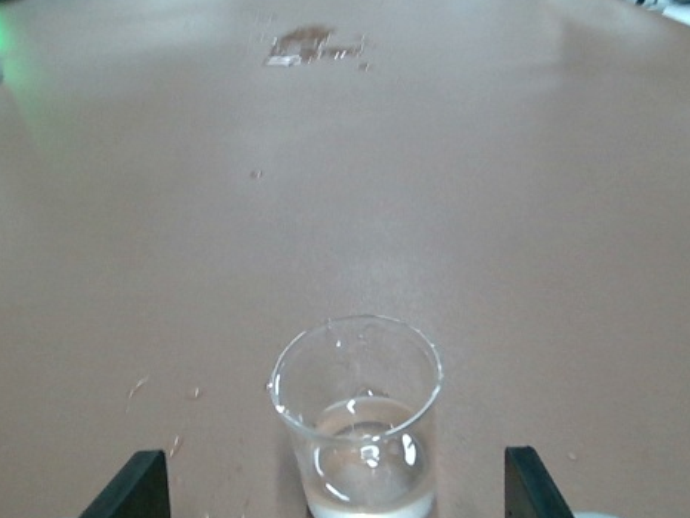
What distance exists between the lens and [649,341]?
0.241 metres

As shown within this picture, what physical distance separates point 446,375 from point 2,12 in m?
1.072

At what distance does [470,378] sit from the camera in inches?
9.32

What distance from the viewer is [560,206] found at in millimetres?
335

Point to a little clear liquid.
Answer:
[362,459]

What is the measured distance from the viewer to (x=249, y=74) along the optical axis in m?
0.592

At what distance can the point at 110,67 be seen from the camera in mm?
655

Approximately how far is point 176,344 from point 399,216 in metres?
0.147

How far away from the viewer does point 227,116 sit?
50.0cm

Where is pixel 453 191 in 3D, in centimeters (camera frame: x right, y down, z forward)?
(6.9, -4.3, 36.0)

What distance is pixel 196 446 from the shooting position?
0.736 ft

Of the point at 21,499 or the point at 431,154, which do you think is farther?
the point at 431,154

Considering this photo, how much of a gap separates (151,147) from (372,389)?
0.327 meters

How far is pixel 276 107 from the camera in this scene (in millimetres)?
507

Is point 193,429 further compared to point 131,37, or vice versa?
point 131,37

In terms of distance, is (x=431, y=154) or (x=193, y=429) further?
(x=431, y=154)

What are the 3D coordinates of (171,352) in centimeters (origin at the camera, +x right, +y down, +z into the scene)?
(-7.9, 4.3, 26.8)

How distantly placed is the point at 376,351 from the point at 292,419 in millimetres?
50
